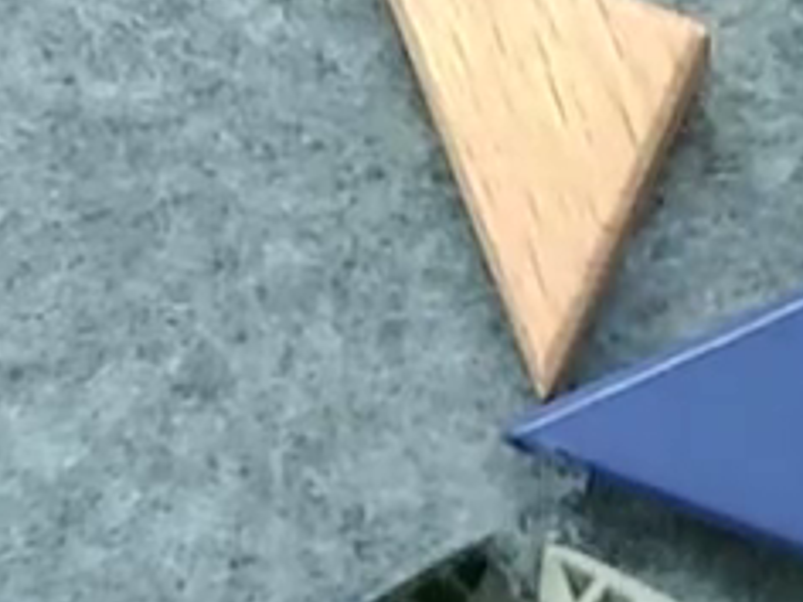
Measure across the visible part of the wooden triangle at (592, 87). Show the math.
True span ~ 2.4 cm
Endpoints: (442, 145), (706, 44)
Apparent span = sqrt((706 - 442)**2 + (145 - 44)**2) = 283 px
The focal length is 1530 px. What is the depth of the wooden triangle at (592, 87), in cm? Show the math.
Distance = focal length * true span / apparent span = 1530 * 2.4 / 283 = 13.0 cm
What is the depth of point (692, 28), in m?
0.13
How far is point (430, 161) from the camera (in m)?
0.14
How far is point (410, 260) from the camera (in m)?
0.14
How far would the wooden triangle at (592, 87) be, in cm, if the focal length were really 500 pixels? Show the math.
Distance = focal length * true span / apparent span = 500 * 2.4 / 283 = 4.2 cm
